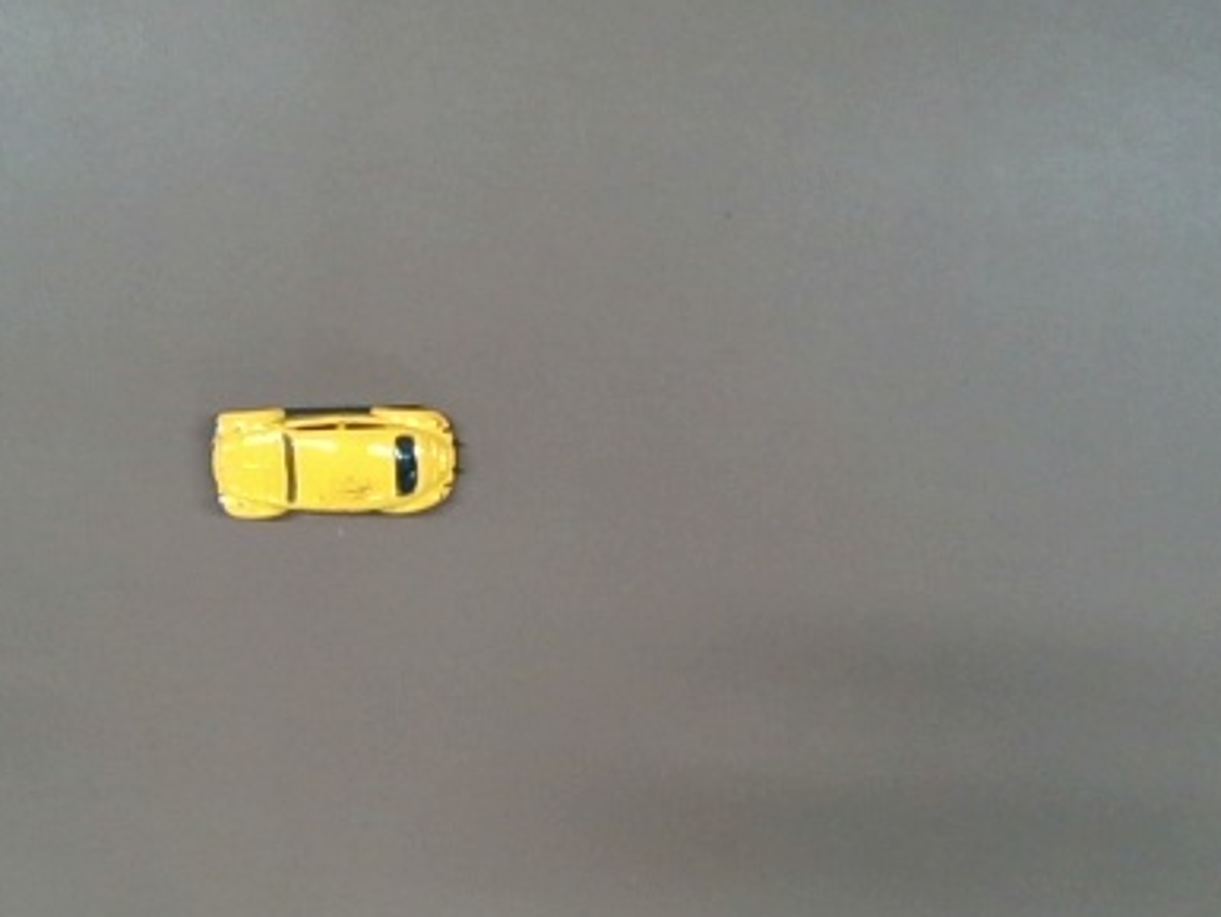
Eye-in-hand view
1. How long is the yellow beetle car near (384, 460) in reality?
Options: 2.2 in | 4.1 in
4.1 in
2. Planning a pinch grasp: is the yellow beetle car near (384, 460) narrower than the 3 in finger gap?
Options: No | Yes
Yes
